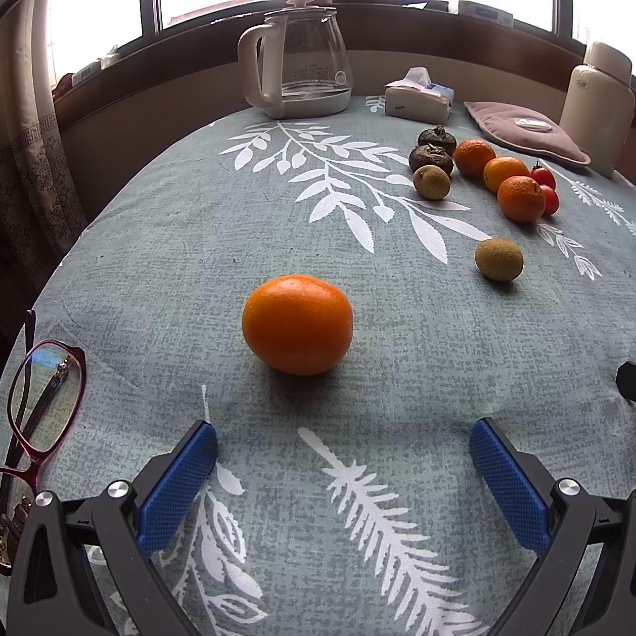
Operator: If I poke the yellow-brown fruit located at <499, 259> on its right side, will it slide toward the centre of the photo?
Robot: Yes.
Operator: Which way should the gripper drift, left or right, to steer clear of the small red tomato located at <552, 201>?
Robot: Left.
Operator: Which side border of the image, right or left, has more space between it and the small red tomato located at <552, 201>?
Robot: Left.
Operator: Taking x as the pixel column, increasing rightward, which object would argmax over x return: the mandarin located at <297, 320> or the yellow-brown fruit located at <499, 259>?
Robot: The yellow-brown fruit.
